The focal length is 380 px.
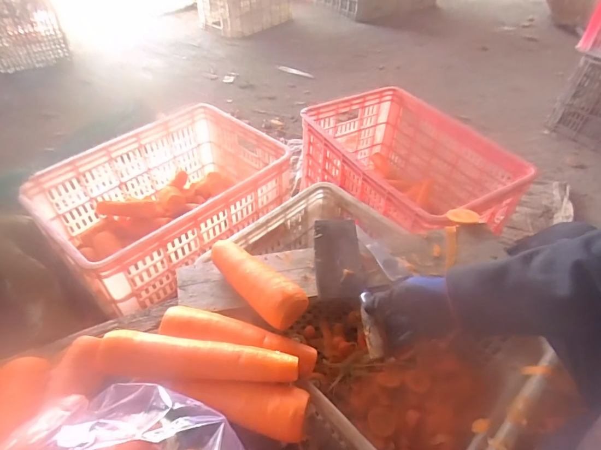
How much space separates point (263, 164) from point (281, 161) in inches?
6.33

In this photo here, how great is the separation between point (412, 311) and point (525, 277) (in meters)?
0.14

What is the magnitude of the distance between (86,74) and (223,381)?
1928 mm

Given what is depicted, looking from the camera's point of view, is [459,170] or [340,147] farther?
[459,170]

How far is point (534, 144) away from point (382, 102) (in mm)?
670

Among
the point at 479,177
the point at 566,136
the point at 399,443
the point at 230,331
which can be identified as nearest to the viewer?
the point at 230,331

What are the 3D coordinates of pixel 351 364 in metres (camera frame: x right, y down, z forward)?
(0.105, 0.290, 0.786)

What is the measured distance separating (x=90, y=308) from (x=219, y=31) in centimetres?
184.9

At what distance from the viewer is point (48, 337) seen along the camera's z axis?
2.759ft

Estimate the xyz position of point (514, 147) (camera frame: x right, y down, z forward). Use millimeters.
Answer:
(774, -281, 1367)

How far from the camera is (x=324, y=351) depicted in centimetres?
83.4

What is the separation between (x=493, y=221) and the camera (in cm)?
88.1

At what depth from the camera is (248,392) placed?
17.87 inches

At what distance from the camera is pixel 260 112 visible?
1.60 m

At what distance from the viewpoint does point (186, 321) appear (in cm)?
51.4

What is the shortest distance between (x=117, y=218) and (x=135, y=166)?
14.4 cm

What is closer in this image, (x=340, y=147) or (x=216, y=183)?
(x=340, y=147)

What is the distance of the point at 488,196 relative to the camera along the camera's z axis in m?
0.77

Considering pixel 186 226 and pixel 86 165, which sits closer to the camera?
pixel 186 226

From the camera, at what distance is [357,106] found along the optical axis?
1.11 metres

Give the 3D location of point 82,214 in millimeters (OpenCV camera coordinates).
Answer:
(-541, -25, 939)

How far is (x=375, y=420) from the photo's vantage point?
2.362 ft

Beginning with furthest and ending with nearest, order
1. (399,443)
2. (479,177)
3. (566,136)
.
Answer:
(566,136), (479,177), (399,443)
